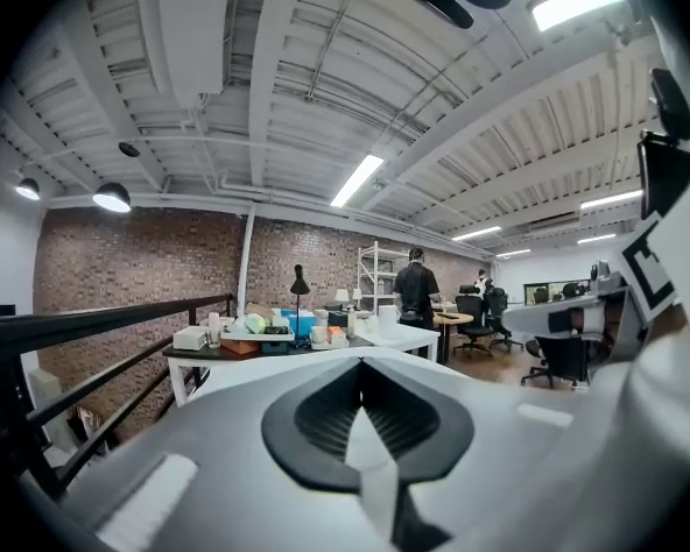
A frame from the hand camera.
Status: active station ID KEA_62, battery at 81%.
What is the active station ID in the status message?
The active station ID is KEA_62.
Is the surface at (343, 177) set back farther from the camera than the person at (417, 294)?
Yes.
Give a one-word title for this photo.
Workspace
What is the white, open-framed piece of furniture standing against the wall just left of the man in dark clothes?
A shelving unit
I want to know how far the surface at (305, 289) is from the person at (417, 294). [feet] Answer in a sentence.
I'd say 3.8 ft.
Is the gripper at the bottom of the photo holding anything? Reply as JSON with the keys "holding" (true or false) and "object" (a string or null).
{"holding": false, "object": null}
